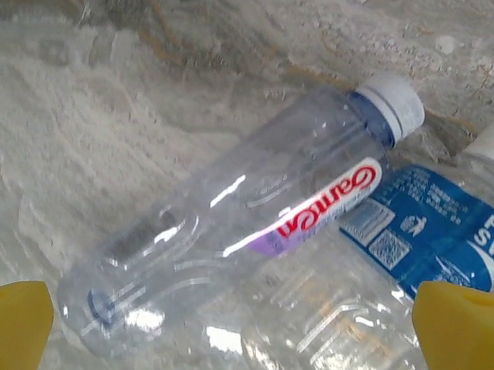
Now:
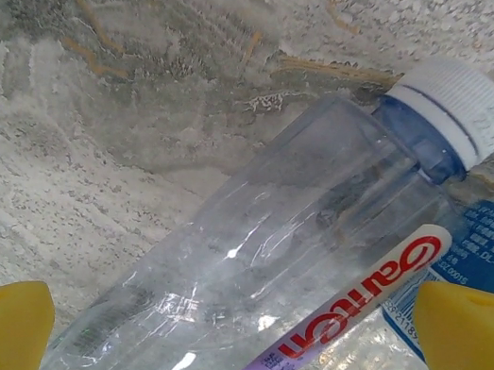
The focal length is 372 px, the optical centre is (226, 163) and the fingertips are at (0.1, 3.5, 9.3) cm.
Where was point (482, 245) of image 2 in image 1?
[401, 183]
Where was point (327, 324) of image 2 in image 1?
[306, 216]
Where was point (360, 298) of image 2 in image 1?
[327, 201]
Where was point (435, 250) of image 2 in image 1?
[372, 176]
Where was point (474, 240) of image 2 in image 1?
[398, 181]
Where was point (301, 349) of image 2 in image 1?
[289, 232]
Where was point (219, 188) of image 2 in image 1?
[235, 147]
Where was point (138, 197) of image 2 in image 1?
[176, 149]
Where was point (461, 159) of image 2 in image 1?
[392, 131]
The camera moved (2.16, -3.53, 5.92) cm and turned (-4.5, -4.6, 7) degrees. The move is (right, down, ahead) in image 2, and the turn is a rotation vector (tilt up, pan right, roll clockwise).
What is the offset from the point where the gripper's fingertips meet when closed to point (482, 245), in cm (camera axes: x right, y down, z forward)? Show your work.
Match in image 1: (401, 183)
Lens distortion: small
With the camera's turn undone = (401, 183) rotated by (4.5, 4.6, -7) degrees = (439, 130)
Parallax in y = 130 − 245 = -115 px
Pixels from centre = 130 − 163 = -33 px
Depth = (focal length × move down − pixels from centre × move ahead) / parallax = (372 × (-3.53) − (-33) × 5.92) / (-115) = (-1313.16 − (-195.36)) / (-115) = -1117.8 / (-115) = 9.7 cm
Right of the camera = (x − centre x) × depth / focal length = (482 − 226) × 9.7 / 372 = 6.7 cm
Down from the camera = (y − centre y) × depth / focal length = (245 − 163) × 9.7 / 372 = 2.1 cm
From the fingertips = (right, down, depth) − fingertips = (6.7, 2.1, 9.7) − (0.1, 3.5, 9.3) = (6.6, -1.4, 0.4) cm
Would closing now pinch that exact spot? no
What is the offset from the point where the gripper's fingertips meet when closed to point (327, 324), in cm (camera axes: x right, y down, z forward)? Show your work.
Match in image 1: (306, 216)
Lens distortion: small
With the camera's turn undone = (306, 216) rotated by (4.5, 4.6, -7) degrees = (341, 175)
Parallax in y = 175 − 324 = -149 px
Pixels from centre = 175 − 163 = 12 px
Depth = (focal length × move down − pixels from centre × move ahead) / parallax = (372 × (-3.53) − 12 × 5.92) / (-149) = (-1313.16 − 71.04) / (-149) = -1384.2 / (-149) = 9.3 cm
Right of the camera = (x − centre x) × depth / focal length = (327 − 226) × 9.3 / 372 = 2.5 cm
Down from the camera = (y − centre y) × depth / focal length = (324 − 163) × 9.3 / 372 = 4.0 cm
From the fingertips = (right, down, depth) − fingertips = (2.5, 4.0, 9.3) − (0.1, 3.5, 9.3) = (2.4, 0.5, 0.0) cm
Would closing now pinch that exact spot? maybe
